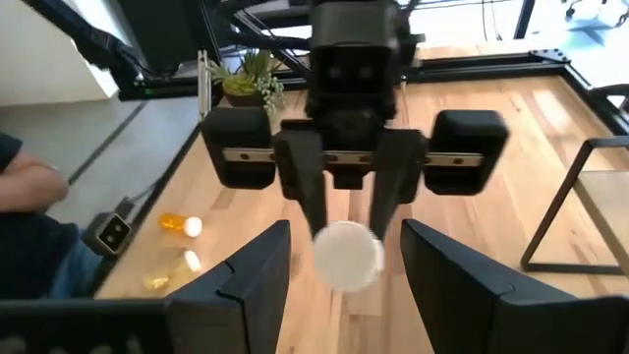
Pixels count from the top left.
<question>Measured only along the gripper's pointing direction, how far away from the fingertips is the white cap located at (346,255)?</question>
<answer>0.9 cm</answer>
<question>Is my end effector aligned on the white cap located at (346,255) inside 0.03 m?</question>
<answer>yes</answer>
